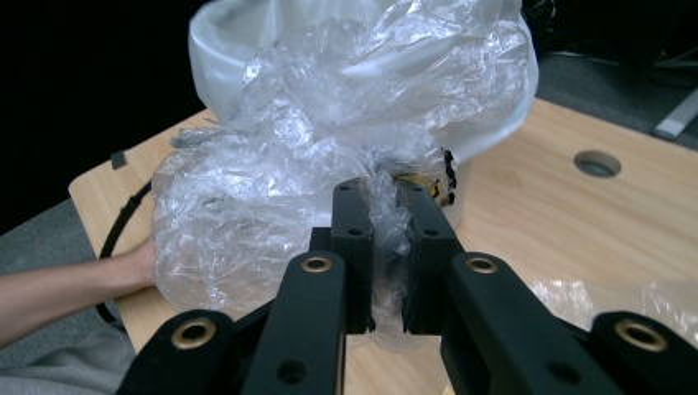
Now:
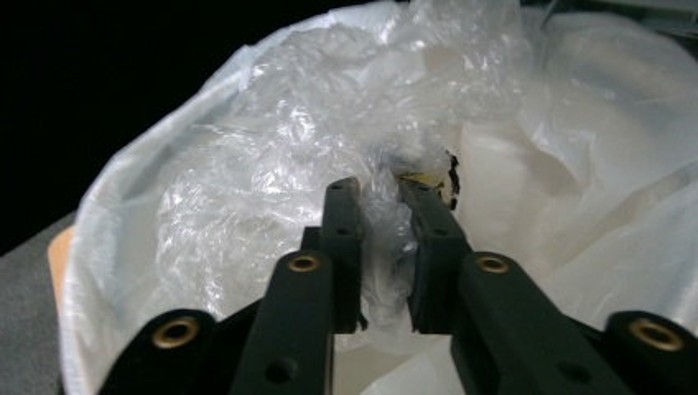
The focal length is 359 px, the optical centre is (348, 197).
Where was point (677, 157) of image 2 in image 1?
out of view
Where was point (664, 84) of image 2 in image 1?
out of view
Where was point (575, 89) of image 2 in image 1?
out of view
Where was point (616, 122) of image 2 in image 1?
out of view
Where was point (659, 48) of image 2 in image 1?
out of view
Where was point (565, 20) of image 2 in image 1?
out of view
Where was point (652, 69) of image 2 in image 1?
out of view
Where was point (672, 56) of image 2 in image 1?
out of view
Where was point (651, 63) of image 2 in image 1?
out of view
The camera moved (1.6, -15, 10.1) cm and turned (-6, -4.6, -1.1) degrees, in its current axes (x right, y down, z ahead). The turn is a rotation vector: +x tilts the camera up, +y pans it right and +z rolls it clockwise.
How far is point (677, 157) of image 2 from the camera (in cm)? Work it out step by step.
Same point in image 1: out of view, so can't triangulate
Depth ≈ 10.9 cm
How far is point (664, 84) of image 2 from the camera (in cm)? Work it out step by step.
Same point in image 1: out of view, so can't triangulate
Depth ≈ 11.8 cm
